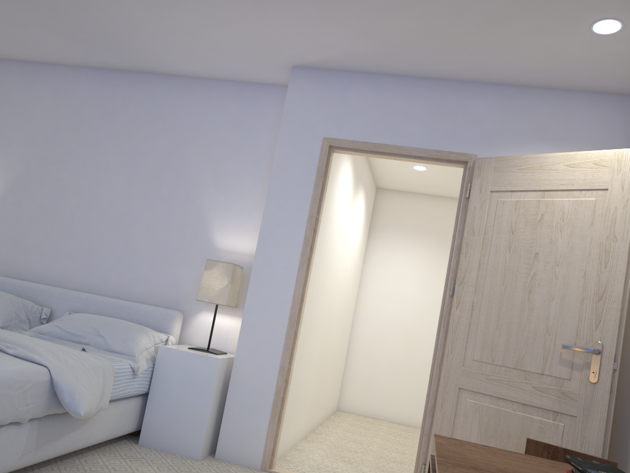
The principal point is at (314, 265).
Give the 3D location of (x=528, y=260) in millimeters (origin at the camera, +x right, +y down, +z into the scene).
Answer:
(1114, -29, 2847)

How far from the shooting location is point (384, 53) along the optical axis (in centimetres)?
313

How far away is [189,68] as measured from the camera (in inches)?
152

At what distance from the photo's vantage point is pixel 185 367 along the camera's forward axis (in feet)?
10.7

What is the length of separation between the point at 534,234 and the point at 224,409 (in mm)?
2123

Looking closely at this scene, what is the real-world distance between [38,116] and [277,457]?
123 inches

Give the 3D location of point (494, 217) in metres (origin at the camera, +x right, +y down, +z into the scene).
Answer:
(0.99, -0.27, 3.02)

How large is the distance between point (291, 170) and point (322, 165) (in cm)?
20

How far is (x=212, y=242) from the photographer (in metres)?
3.79

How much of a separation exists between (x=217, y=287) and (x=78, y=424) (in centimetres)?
113

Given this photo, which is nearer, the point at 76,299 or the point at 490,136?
the point at 490,136

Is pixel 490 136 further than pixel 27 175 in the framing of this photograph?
No

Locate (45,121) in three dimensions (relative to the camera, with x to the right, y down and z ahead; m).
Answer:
(-2.07, -1.11, 4.19)

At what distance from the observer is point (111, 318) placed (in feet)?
11.4

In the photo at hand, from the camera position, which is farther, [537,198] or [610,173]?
[537,198]

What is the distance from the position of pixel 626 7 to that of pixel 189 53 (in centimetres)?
253

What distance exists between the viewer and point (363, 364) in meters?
5.94

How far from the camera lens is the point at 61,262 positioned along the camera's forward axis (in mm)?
4005

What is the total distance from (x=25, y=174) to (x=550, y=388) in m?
3.90

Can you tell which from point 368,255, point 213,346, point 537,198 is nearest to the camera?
point 537,198

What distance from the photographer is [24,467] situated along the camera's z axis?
2.39m

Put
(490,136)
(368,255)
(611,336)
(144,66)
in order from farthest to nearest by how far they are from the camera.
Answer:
(368,255) > (144,66) > (490,136) > (611,336)

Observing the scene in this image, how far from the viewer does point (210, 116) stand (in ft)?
12.8
